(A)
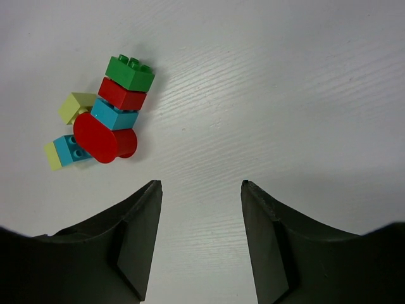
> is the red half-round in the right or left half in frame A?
left
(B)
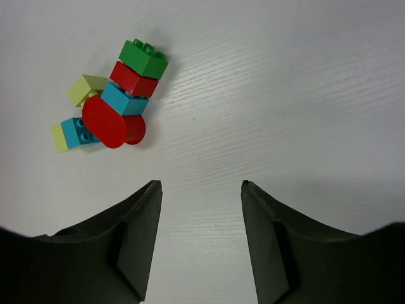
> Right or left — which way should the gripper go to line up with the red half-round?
left
